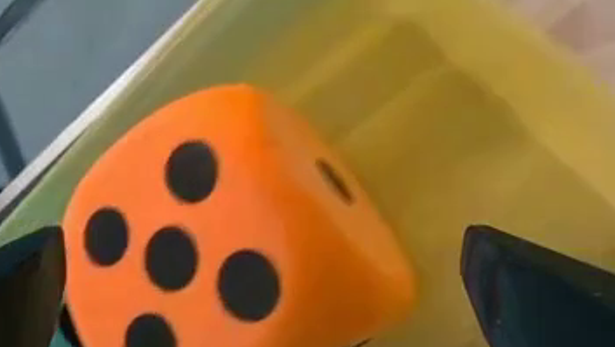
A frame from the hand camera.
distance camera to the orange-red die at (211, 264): 13.6 cm
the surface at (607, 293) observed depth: 8.4 cm
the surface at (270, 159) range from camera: 13.7 cm
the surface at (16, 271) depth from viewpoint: 8.1 cm
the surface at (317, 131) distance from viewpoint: 22.2 cm
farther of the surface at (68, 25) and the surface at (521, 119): the surface at (68, 25)
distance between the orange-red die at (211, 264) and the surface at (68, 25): 145.2 cm
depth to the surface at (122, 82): 24.8 cm
